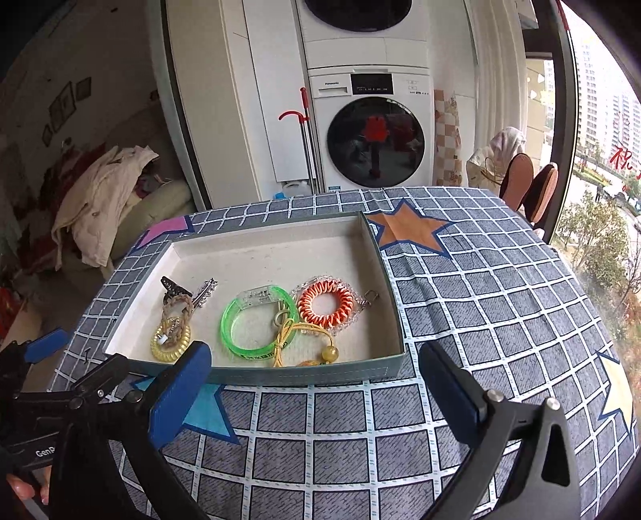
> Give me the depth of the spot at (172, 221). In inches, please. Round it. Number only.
19
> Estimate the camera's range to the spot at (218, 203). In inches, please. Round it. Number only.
43
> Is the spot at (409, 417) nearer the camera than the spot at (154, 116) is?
yes
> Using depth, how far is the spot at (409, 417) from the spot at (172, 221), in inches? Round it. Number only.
22
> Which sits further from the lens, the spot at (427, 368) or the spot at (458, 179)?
spot at (458, 179)
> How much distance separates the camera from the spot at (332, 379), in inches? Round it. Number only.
7
